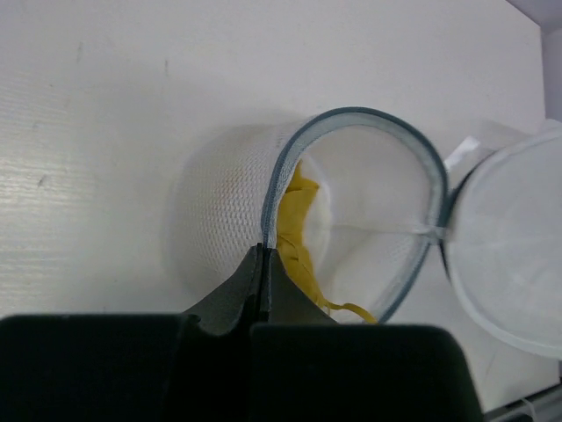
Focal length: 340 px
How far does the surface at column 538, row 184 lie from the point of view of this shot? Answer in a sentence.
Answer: The depth of the surface at column 538, row 184 is 22.3cm.
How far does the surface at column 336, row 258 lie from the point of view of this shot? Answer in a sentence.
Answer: The depth of the surface at column 336, row 258 is 29.9cm.
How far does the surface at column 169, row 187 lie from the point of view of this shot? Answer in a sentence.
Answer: The depth of the surface at column 169, row 187 is 28.6cm.
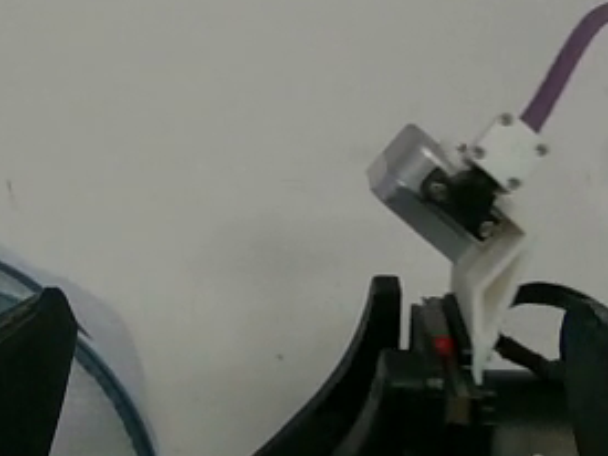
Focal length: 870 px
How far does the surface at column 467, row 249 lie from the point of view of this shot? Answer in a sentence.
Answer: The depth of the surface at column 467, row 249 is 26.4cm.
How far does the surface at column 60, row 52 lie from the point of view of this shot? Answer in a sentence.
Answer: The depth of the surface at column 60, row 52 is 49.8cm.
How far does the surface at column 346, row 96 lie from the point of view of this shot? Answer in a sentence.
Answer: The depth of the surface at column 346, row 96 is 58.9cm.
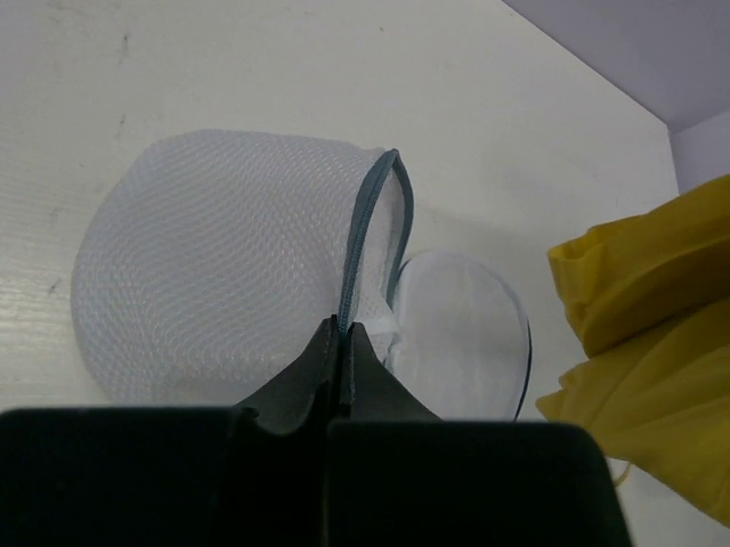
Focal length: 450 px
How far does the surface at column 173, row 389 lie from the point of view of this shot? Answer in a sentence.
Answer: The depth of the surface at column 173, row 389 is 24.2cm.
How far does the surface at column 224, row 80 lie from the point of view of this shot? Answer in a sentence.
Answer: The depth of the surface at column 224, row 80 is 30.9cm.
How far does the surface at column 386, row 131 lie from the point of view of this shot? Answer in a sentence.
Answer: The depth of the surface at column 386, row 131 is 38.4cm.
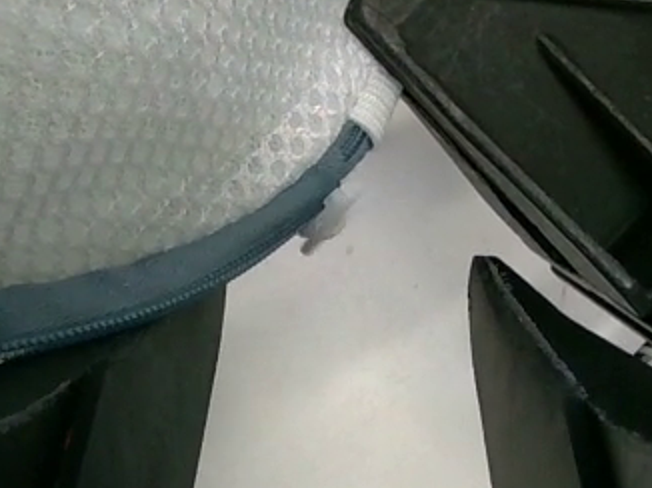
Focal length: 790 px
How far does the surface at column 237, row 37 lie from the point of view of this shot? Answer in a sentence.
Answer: The depth of the surface at column 237, row 37 is 10.3cm.
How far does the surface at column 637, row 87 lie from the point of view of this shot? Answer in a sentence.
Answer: The depth of the surface at column 637, row 87 is 14.3cm.
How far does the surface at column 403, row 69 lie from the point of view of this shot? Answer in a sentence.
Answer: The depth of the surface at column 403, row 69 is 13.3cm.
